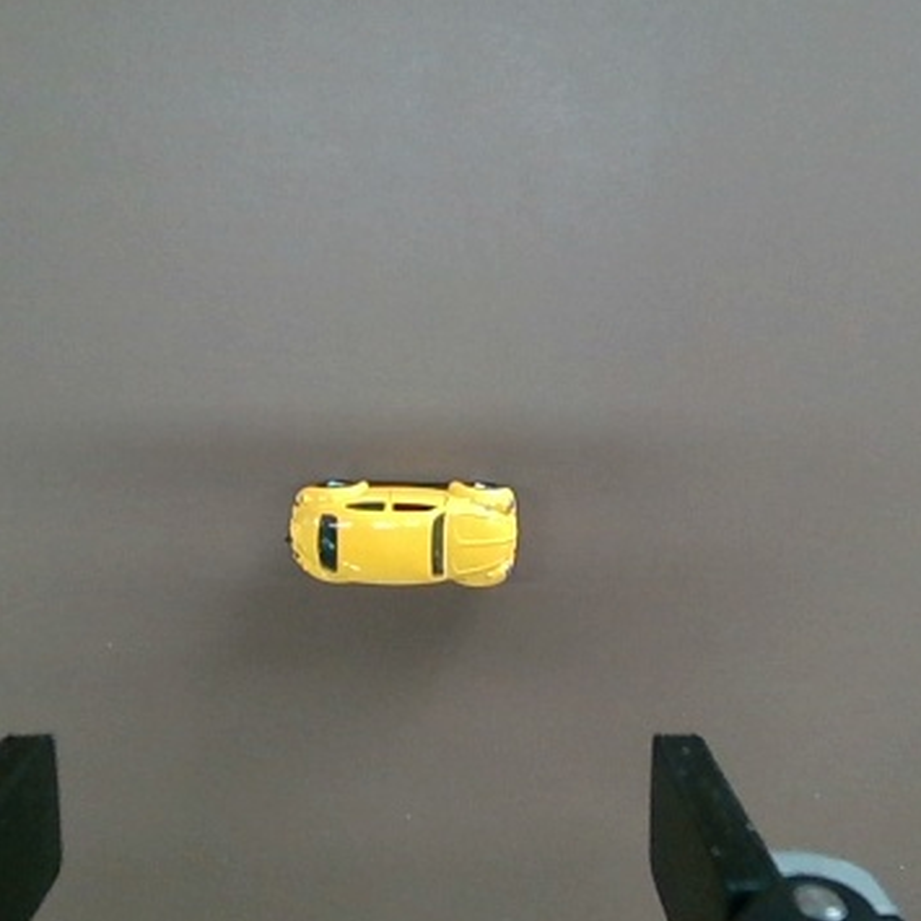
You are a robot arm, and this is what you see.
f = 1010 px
Not the length, the width: how wide is the yellow beetle car? (Unit: centimetres) Format: JSON
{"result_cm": 4.6}
distance from camera to the yellow beetle car? (Unit: centimetres) Format: JSON
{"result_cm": 44.9}
How long do you think the yellow beetle car is? (Unit: centimetres) Format: JSON
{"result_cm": 10.4}
